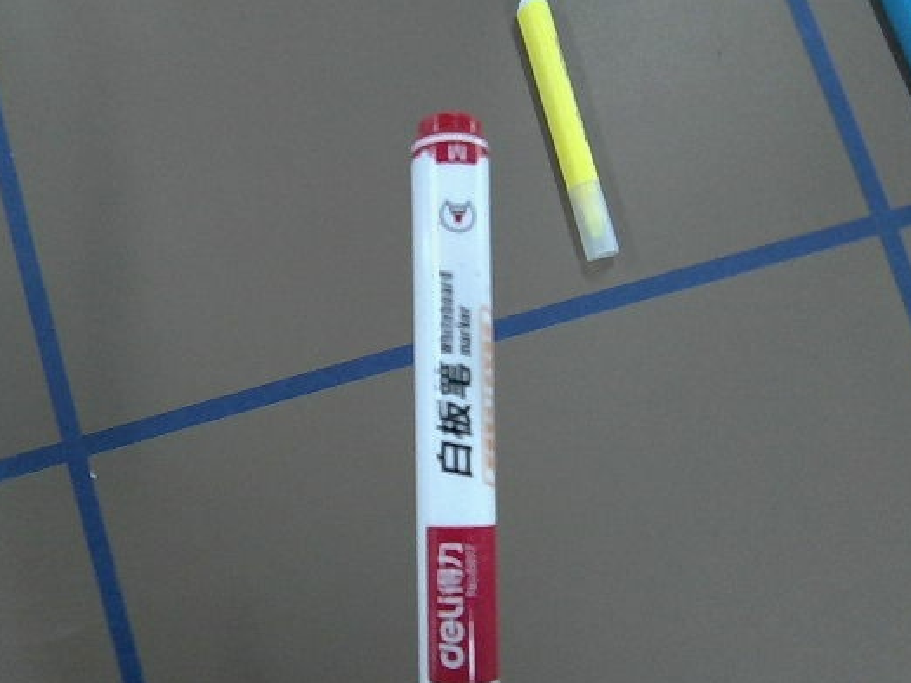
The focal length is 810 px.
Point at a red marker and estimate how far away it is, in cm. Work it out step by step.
Pixel: (452, 297)
Opposite edges: (416, 450), (492, 449)
Size in the image = √((492 - 416)² + (450 - 449)²) = 76 px
Real size ≈ 1.4 cm
Depth = focal length · real size / size in the image = 810 · 1.4 / 76 = 14.9 cm
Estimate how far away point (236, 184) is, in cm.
39.1
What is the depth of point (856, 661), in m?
0.362
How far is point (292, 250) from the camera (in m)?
0.387
